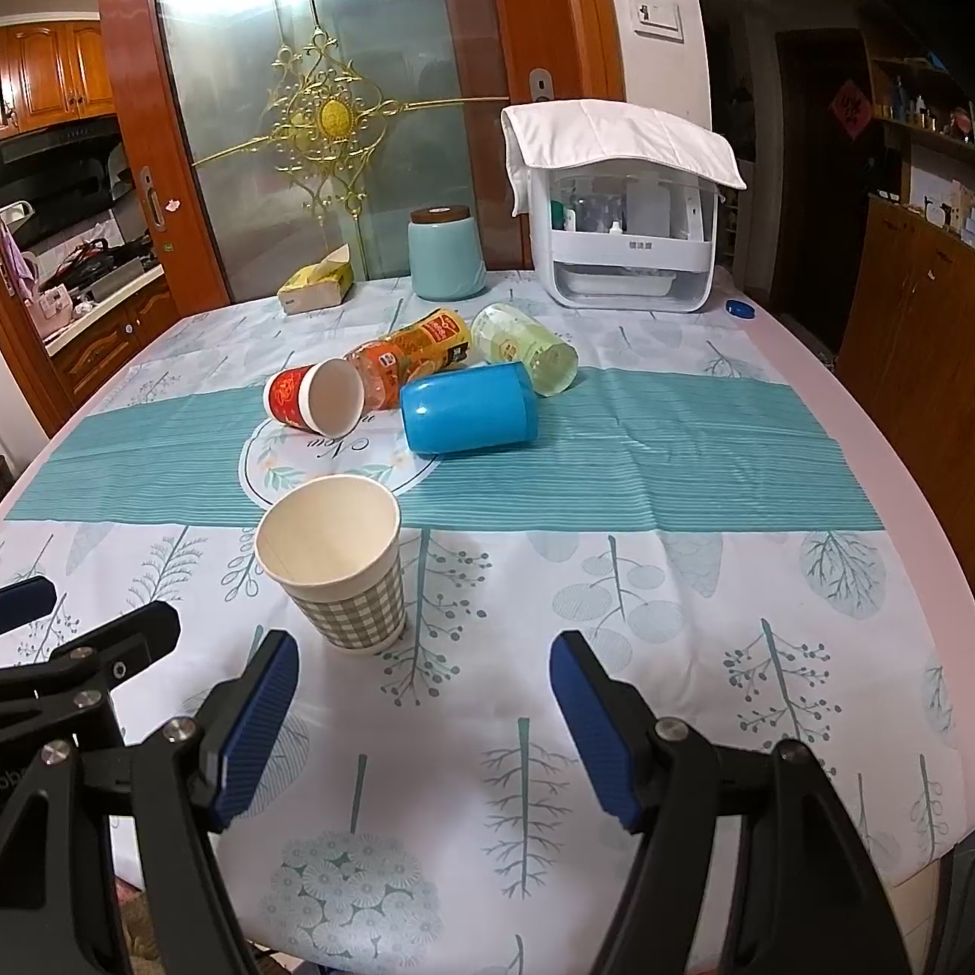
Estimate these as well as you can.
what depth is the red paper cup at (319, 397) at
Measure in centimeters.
37.2
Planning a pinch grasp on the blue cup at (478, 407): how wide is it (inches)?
2.5
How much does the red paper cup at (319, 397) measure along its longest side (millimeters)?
91
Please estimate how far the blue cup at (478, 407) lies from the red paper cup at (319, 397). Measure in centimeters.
13.6
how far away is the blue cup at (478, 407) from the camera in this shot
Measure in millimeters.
332
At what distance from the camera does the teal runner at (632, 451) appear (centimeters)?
34.4
